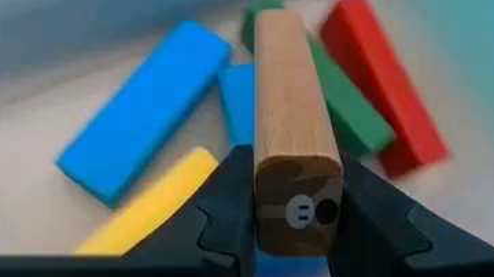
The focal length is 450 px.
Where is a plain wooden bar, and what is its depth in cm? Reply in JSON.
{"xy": [284, 92], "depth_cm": 10.3}
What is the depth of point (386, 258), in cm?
6.3
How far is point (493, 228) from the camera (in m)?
0.18
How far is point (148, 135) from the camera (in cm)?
15.6
